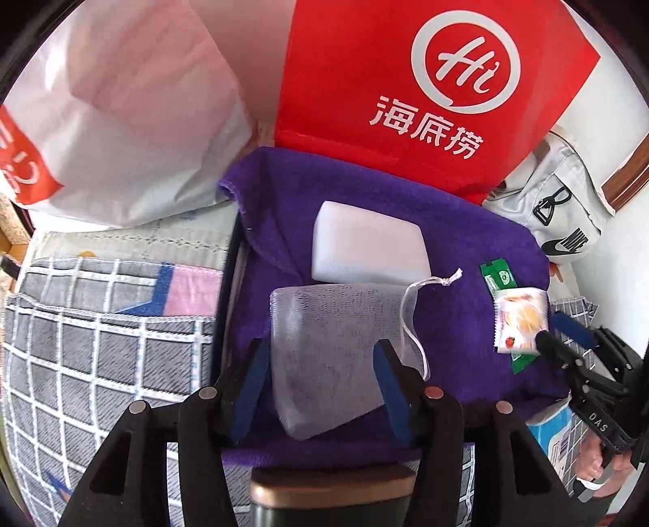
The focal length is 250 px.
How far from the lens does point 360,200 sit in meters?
0.200

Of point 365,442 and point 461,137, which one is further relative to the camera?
point 461,137

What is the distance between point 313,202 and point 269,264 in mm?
66

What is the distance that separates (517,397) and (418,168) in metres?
0.247

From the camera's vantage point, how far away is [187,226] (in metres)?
0.172

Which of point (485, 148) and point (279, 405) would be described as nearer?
point (279, 405)

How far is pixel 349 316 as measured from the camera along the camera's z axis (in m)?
0.144

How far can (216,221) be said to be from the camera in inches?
7.10

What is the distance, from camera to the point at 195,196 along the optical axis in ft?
0.506

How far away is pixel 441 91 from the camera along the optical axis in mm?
119

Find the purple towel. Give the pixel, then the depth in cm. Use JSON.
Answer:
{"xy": [458, 259], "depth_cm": 21.9}

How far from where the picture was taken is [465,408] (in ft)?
0.226

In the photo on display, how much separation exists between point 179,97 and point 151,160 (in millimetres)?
40

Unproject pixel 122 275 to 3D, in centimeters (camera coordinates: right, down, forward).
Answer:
(-14.7, -0.4, 14.2)

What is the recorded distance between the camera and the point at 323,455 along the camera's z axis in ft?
0.356

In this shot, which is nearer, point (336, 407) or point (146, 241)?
point (336, 407)

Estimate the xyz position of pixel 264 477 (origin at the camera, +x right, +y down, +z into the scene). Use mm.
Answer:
(-25, 87, 83)

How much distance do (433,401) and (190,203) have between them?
0.607ft

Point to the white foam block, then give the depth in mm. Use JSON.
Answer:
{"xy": [369, 251], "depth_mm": 161}
